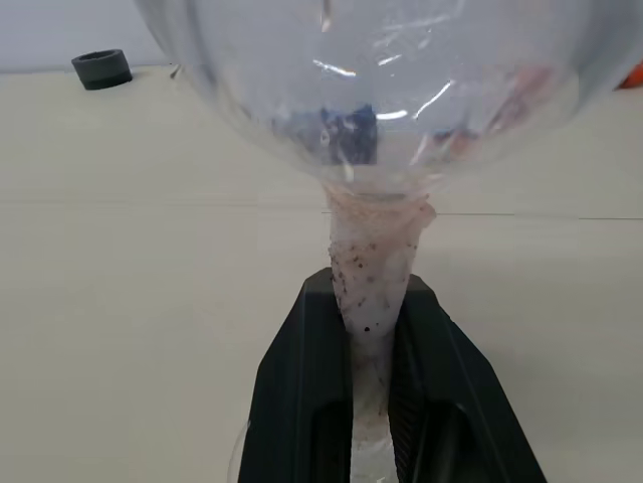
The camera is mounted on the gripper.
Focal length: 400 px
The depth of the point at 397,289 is 6.6cm.
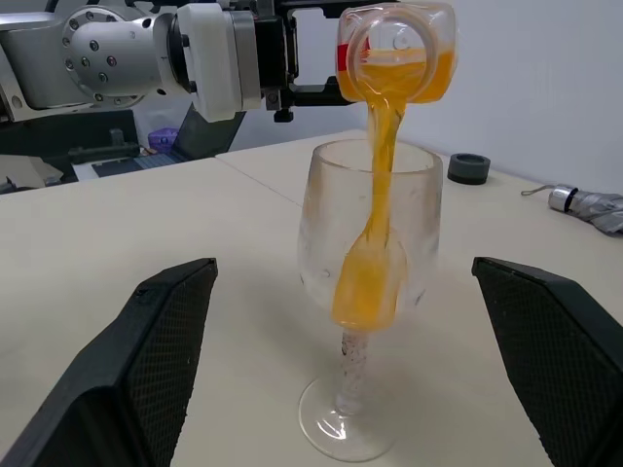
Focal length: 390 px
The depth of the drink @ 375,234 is 16.6cm.
